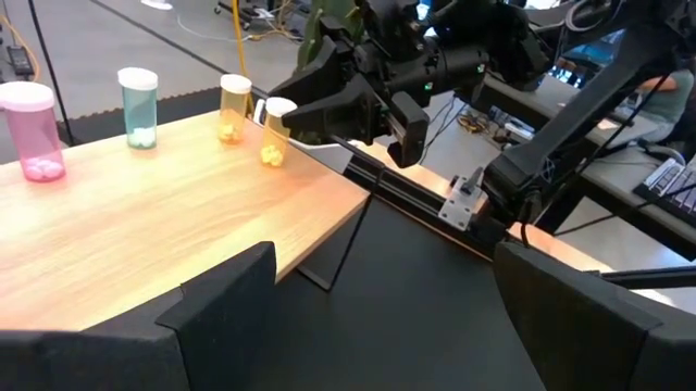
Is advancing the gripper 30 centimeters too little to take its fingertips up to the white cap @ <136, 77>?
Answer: no
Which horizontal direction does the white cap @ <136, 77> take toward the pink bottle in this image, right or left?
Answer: left
